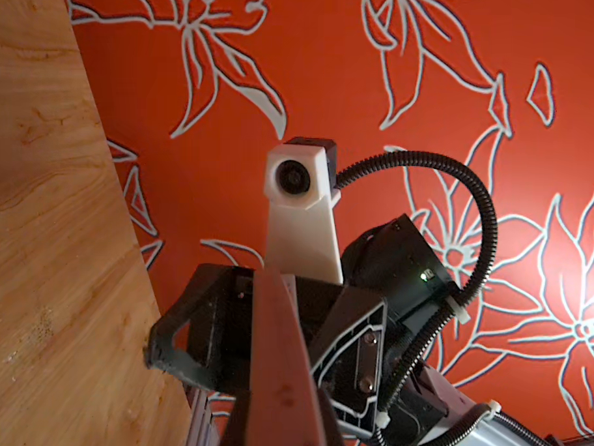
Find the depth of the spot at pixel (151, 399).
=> About 55.8 centimeters.
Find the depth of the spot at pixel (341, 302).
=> About 23.1 centimeters.
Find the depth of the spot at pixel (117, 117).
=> About 64.1 centimeters.
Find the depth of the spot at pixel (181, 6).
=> About 59.8 centimeters.
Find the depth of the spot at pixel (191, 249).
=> About 70.9 centimeters.
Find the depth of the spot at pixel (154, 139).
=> About 65.4 centimeters.
